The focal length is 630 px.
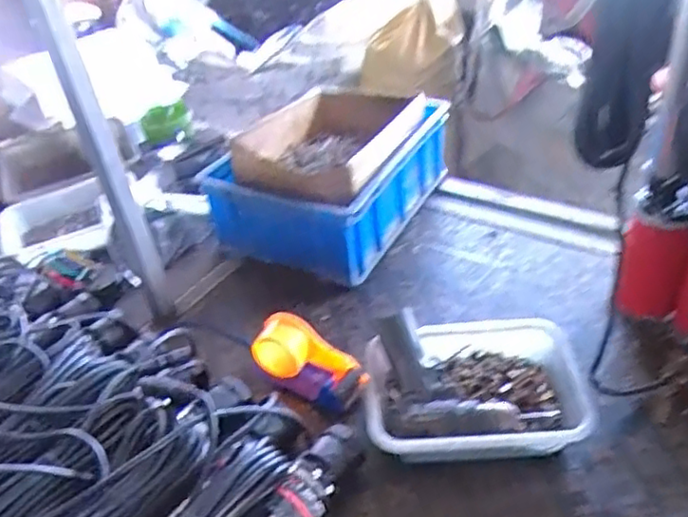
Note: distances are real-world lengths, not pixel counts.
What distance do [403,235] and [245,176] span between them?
300mm

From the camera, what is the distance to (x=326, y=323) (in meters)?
0.991

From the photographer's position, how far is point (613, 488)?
0.708 metres

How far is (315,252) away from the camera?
3.437 ft

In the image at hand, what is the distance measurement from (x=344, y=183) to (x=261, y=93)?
1.739 metres

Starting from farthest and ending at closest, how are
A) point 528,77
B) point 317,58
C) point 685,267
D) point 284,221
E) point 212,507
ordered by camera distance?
point 317,58
point 528,77
point 284,221
point 685,267
point 212,507

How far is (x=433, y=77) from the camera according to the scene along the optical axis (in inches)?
97.26

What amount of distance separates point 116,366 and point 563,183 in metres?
1.388

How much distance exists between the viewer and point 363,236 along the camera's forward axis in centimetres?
101.4

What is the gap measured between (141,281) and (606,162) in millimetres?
804

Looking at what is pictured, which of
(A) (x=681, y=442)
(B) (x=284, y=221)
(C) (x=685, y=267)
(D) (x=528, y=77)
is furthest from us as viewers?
(D) (x=528, y=77)

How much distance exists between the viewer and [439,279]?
40.04 inches

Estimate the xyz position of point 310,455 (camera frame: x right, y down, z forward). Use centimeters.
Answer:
(-3.7, 22.0, 70.6)

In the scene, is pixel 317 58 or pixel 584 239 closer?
pixel 584 239

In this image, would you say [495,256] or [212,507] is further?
[495,256]

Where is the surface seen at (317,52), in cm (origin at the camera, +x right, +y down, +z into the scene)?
(-10.7, -83.1, 255.5)

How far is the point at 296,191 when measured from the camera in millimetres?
1018

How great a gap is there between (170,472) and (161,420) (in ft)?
0.212

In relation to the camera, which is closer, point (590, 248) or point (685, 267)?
point (685, 267)

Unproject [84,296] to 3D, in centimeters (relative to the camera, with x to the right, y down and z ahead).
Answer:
(-40.9, 6.1, 99.8)

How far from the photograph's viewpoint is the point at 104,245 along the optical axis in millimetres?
1131

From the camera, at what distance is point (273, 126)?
117.5cm

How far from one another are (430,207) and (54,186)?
29.38 inches
